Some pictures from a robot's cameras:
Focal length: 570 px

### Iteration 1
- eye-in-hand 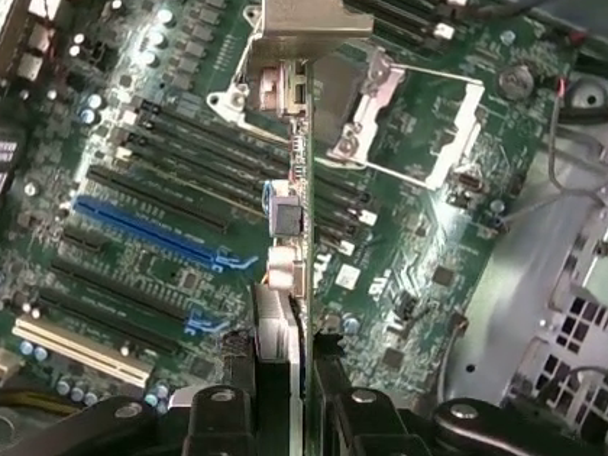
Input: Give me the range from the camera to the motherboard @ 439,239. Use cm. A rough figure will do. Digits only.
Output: 35
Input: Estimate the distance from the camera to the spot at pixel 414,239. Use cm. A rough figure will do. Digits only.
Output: 35

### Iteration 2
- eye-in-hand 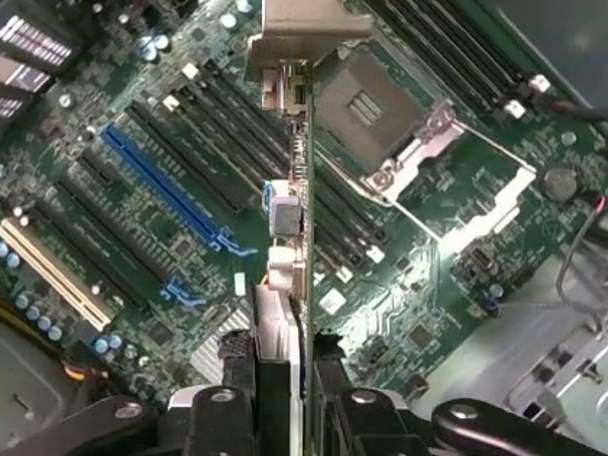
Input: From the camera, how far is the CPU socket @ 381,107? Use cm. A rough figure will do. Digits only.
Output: 34
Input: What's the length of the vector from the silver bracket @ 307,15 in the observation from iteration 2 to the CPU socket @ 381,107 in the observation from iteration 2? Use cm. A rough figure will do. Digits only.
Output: 23
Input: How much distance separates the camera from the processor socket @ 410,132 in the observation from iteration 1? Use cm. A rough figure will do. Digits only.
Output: 35
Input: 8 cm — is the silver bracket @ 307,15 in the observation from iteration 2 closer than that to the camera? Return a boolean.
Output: false
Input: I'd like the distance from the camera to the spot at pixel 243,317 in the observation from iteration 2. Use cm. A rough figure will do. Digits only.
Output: 34
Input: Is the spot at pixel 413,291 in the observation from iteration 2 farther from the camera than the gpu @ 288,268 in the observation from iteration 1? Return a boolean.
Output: true
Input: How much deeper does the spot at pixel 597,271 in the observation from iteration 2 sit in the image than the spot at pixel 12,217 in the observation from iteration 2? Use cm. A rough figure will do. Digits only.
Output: 6
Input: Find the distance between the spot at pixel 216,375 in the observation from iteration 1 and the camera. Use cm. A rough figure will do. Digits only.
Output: 35
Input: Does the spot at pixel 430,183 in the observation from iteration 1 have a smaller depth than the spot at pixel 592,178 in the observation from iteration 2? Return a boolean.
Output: true
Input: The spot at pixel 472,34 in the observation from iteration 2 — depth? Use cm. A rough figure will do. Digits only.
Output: 33
